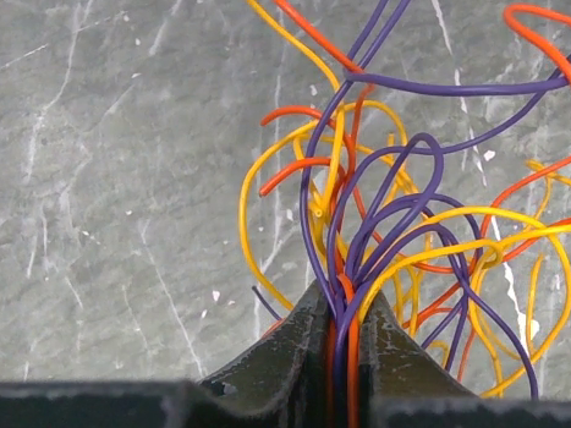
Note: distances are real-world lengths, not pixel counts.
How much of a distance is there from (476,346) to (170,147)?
9.35 inches

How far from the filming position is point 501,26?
14.17 inches

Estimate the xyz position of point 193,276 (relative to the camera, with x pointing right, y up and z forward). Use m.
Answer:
(-0.054, -0.039, 0.335)

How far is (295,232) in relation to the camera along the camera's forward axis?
1.118 feet

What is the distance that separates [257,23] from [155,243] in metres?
0.153

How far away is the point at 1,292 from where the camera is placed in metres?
0.328

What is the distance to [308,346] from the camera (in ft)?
0.307

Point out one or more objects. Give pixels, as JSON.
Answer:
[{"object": "cables", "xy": [431, 223]}]

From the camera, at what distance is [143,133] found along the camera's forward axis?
1.114 ft

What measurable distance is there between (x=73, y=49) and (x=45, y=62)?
1.8cm

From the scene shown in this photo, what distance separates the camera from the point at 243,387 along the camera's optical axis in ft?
0.251

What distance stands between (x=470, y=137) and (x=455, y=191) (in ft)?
0.130

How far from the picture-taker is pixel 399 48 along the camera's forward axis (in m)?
0.354

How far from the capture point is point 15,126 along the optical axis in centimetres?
33.5

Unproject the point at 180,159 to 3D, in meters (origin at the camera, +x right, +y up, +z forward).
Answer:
(-0.062, 0.033, 0.340)

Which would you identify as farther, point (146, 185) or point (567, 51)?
point (567, 51)

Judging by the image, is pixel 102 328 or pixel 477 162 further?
pixel 477 162
